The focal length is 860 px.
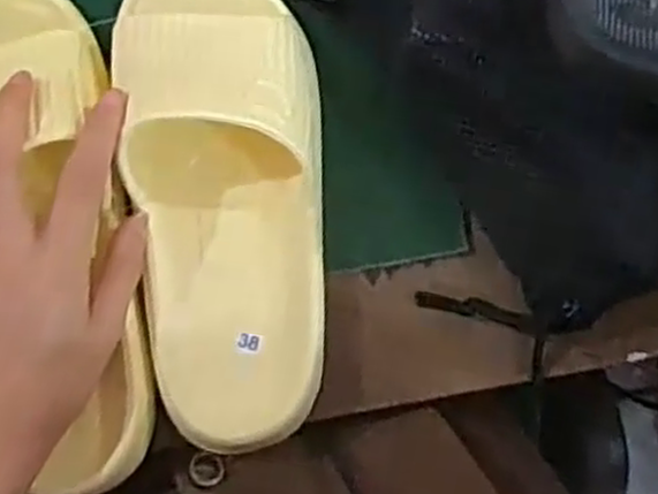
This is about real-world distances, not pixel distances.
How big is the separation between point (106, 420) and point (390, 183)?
182mm

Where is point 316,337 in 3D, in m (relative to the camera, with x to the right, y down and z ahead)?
(-0.006, 0.043, 0.425)

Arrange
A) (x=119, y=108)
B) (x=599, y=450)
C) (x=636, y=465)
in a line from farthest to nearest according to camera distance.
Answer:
(x=636, y=465) → (x=599, y=450) → (x=119, y=108)

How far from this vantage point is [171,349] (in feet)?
1.401

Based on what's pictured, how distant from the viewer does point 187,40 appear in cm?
43.7

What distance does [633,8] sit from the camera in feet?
1.175

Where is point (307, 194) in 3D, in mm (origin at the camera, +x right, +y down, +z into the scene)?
(-11, -27, 431)

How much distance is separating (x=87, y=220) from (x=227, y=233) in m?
0.078

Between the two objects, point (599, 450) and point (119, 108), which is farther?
point (599, 450)

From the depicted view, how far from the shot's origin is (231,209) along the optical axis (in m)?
0.443

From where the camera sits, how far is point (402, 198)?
1.486ft

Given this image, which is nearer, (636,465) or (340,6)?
(340,6)

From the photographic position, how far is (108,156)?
39.2cm

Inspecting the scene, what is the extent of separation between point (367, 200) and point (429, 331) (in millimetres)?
75

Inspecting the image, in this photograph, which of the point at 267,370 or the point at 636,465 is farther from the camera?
the point at 636,465

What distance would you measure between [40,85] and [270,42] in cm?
12.1

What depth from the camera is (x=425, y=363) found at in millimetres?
447

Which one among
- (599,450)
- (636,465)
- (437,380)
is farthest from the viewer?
(636,465)

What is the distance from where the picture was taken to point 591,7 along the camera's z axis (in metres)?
0.355

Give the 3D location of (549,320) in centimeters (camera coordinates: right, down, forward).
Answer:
(11.1, 3.6, 43.7)

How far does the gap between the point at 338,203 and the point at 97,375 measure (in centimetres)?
14.8

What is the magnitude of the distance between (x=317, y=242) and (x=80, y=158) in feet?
0.404

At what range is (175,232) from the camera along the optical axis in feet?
1.408
